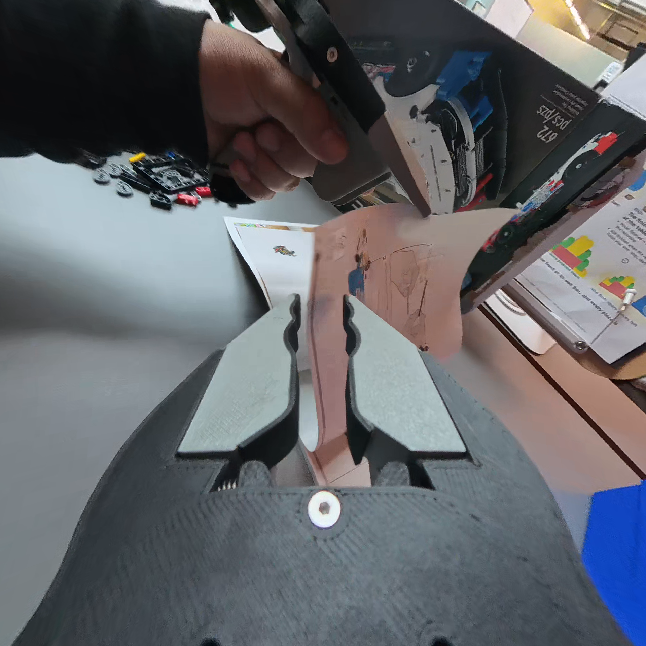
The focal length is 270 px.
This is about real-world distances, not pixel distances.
point-to-point distance the spot at (81,23)–the spot at (114,117) ... 39mm
depth at the spot at (114,117) ... 164mm
distant one of the spot at (2,10), the spot at (301,390) ... The spot at (301,390)
the spot at (81,23) distance from viewpoint ... 138mm
distance camera to the spot at (2,187) ... 260mm
estimated depth of the spot at (32,299) ... 216mm
